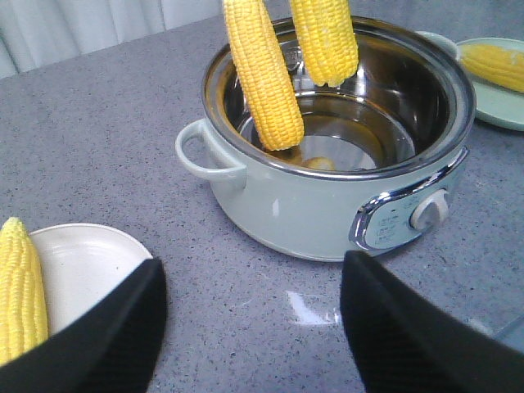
- Going 60 centimeters along the direction the fingers point: short of the corn seen at (x=259, y=60) still? Yes or no?
- No.
- the depth at the pot in cm?
- 43.1 centimeters.
- would 50 centimeters of forward travel leave the gripper short of the white plate seen at (x=86, y=258)
Yes or no?
- No.
- how far should the hand go to the side and up or down to be in front of the corn seen at (x=259, y=60)
I need it in cm.
- 1.0 centimeters right, 3.6 centimeters up.
- Relative to where the hand is now, is the white plate seen at (x=86, y=258) left or right?
- Left.
- Does aligning the hand with the pot involve moving right? Yes or no?
- Yes.
